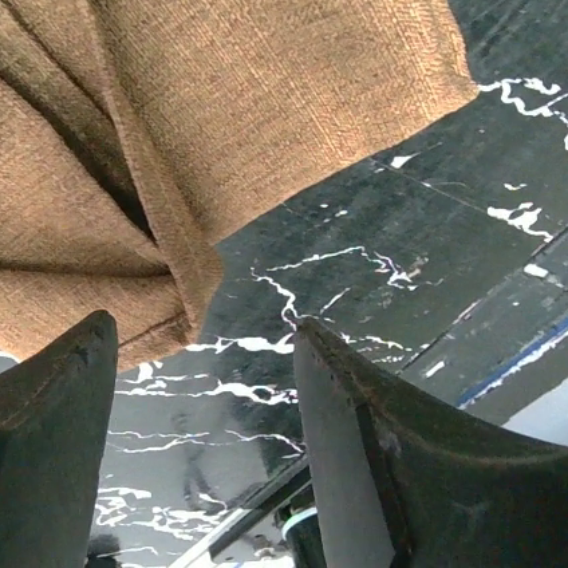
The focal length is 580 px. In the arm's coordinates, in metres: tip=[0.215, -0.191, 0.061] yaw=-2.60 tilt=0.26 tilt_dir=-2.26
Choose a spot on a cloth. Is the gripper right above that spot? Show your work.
Cloth: at (35, 99)
Going straight down, the gripper lands at: (190, 280)
Gap right in the image: about -0.030 m
Gap up in the image: about 0.049 m
Image right, in the arm's axes = (cos(yaw), sin(yaw)) = (cos(-2.60), sin(-2.60)) = (-0.857, -0.516)
Image up, in the arm's axes = (-sin(yaw), cos(yaw)) = (0.516, -0.857)
Move = gap right * image right + gap up * image up = -0.030 * (-0.857, -0.516) + 0.049 * (0.516, -0.857) = (0.051, -0.027) m
New position = tip + move = (0.215, -0.191) + (0.051, -0.027) = (0.266, -0.218) m
Distance to move = sqrt(0.051^2 + (-0.027)^2) = 0.058 m
Lined up (within 0.02 m)? 0.058 >= 0.02, so no
